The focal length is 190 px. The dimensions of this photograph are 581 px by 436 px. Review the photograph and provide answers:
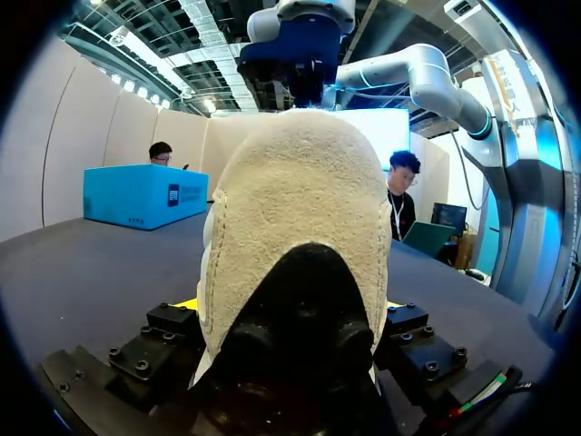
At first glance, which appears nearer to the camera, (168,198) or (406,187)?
(168,198)

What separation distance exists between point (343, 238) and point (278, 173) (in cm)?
3.1

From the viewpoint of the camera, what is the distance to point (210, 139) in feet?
7.781

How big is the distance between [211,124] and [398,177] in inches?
97.63

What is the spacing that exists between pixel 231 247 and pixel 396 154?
1.260m

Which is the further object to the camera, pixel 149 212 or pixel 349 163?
pixel 149 212

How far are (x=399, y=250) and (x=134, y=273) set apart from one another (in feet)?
1.676

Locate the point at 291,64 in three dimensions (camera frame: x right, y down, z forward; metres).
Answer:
(0.003, -0.160, 0.147)

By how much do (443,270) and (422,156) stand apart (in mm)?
2473

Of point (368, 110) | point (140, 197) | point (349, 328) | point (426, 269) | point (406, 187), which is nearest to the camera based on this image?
point (349, 328)

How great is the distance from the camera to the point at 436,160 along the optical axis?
6.823 ft

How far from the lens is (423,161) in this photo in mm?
2013

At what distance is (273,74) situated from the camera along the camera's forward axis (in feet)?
0.550

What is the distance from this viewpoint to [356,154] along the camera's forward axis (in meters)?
0.066

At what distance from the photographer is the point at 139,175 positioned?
0.305 metres

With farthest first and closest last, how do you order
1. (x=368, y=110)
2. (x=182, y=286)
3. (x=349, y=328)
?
(x=368, y=110) > (x=182, y=286) > (x=349, y=328)

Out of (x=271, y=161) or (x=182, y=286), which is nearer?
(x=271, y=161)

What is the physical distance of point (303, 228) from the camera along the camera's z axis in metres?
0.061

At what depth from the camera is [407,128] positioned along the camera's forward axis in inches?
54.54

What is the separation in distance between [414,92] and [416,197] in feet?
7.202

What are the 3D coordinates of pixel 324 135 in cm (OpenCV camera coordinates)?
(1.3, -3.2, 6.5)

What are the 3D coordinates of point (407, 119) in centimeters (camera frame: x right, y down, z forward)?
(111.5, -96.9, 136.8)

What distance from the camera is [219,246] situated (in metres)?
0.060
